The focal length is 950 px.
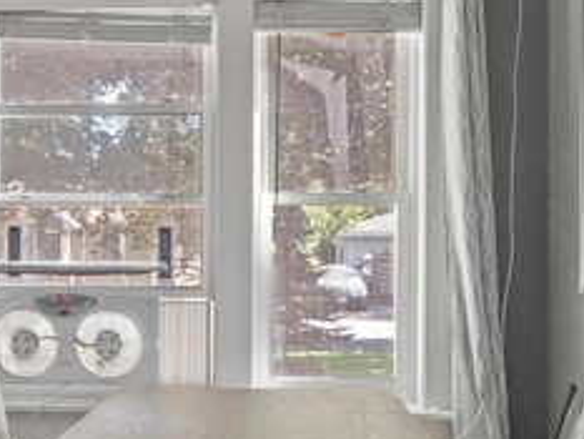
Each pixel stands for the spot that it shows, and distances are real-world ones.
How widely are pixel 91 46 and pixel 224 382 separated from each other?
1.27 meters

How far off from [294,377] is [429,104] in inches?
40.9

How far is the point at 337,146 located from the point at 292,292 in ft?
1.73

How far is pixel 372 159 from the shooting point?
333 centimetres

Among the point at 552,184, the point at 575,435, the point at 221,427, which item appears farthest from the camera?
the point at 552,184

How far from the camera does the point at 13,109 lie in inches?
131

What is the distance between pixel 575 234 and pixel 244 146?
3.56 ft

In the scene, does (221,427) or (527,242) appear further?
(527,242)

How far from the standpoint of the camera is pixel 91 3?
327cm

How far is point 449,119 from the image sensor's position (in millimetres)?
3015

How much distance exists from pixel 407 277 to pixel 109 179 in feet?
3.61

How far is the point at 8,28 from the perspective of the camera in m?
3.29

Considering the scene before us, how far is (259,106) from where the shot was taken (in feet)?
10.7

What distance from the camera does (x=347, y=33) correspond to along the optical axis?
3.28m

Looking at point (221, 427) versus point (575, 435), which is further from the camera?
point (575, 435)

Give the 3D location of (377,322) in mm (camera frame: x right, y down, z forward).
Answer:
(292, 359, 3327)

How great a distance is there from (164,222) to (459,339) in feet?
3.61

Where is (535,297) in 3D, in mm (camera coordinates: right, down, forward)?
(798, 259, 3205)

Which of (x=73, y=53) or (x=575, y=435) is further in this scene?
(x=73, y=53)

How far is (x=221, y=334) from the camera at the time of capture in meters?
3.21

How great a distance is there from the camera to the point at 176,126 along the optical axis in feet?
11.0

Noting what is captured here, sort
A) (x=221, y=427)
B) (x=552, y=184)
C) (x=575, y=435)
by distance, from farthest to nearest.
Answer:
(x=552, y=184), (x=575, y=435), (x=221, y=427)

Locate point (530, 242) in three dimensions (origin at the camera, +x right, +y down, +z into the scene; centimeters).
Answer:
(78, 8, 320)
